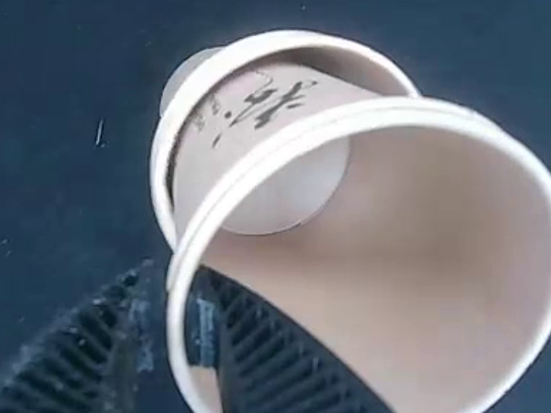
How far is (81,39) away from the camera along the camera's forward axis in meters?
0.229

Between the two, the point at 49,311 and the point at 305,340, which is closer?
the point at 305,340

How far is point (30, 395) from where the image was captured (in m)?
0.094

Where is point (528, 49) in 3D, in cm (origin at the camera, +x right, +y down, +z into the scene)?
(11.2, -7.0, 30.2)

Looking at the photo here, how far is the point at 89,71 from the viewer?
234 mm

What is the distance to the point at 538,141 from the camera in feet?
1.052

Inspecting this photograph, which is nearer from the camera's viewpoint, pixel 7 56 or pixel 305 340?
pixel 305 340

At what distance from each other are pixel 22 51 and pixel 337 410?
18.1 centimetres

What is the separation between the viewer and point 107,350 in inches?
4.20

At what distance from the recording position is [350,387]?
0.328 ft

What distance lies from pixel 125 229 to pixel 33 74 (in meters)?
0.070

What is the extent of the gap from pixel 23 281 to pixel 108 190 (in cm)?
4.9

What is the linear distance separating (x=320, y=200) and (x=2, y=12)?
12.7cm

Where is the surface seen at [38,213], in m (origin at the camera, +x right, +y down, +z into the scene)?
(-0.090, 0.003, 0.243)

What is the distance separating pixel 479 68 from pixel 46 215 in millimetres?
195

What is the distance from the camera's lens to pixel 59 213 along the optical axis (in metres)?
0.246

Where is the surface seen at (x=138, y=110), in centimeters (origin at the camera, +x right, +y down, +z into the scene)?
(-5.2, -3.7, 24.5)

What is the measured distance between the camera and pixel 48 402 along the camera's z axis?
94 millimetres

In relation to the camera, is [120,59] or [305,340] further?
[120,59]

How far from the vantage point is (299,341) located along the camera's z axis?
0.362ft

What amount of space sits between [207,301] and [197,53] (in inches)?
5.68
